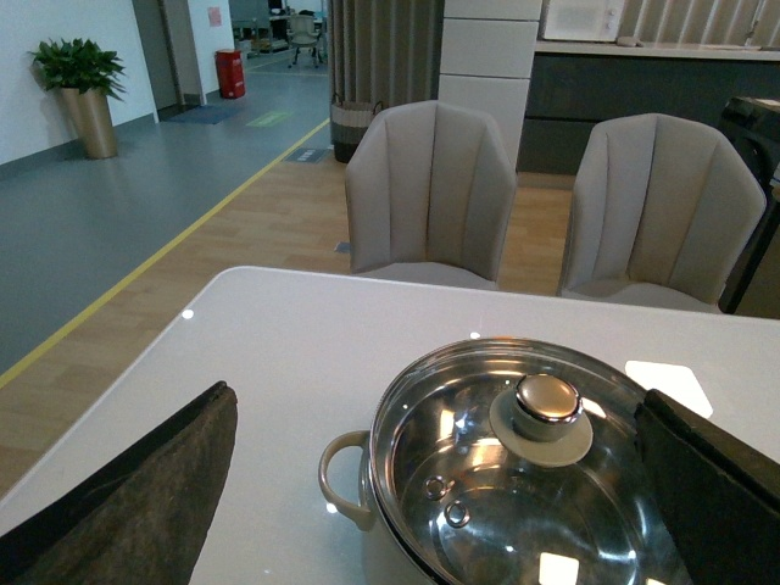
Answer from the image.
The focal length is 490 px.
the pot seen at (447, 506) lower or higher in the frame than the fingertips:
lower
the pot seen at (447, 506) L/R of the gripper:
right
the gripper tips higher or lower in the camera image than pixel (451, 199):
lower
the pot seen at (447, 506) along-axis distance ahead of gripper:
17.7 cm
